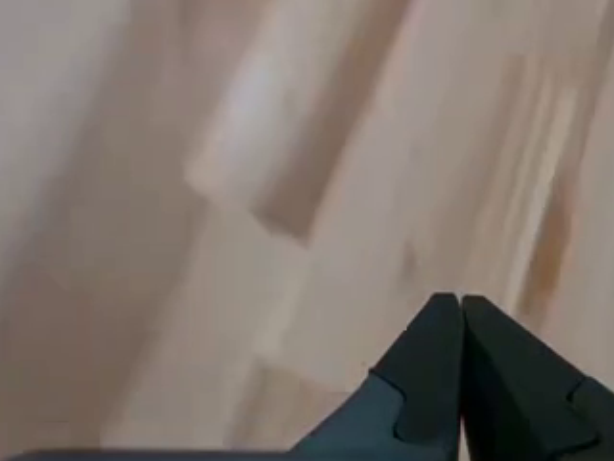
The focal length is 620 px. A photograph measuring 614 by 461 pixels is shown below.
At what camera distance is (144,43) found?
198mm

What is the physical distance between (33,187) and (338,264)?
92mm

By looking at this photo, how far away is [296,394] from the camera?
202 mm

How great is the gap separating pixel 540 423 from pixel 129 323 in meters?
0.15

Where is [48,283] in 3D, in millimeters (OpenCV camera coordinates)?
(-69, 14, 182)

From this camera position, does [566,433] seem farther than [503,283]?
No

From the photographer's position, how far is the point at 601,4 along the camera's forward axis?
272 mm

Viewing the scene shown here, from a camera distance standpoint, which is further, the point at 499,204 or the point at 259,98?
the point at 499,204

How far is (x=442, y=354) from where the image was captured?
79mm

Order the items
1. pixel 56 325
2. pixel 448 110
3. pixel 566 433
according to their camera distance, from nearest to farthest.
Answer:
pixel 566 433 → pixel 56 325 → pixel 448 110

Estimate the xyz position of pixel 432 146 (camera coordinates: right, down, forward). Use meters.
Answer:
(0.048, -0.032, 0.230)

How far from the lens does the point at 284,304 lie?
204 mm

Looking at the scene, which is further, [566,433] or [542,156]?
[542,156]

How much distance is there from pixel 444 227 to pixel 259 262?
0.233 feet

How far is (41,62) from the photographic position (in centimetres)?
18.8

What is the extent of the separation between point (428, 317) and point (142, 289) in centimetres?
11.7

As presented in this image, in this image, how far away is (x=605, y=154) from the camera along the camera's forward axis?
26.3 centimetres

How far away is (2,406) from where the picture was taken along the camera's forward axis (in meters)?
0.18

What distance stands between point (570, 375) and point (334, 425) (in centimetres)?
3.0

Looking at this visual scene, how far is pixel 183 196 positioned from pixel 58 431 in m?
0.07

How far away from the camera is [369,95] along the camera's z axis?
0.733ft

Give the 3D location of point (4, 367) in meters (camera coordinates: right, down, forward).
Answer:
(-0.077, 0.036, 0.177)

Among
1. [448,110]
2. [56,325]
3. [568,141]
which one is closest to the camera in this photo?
[56,325]
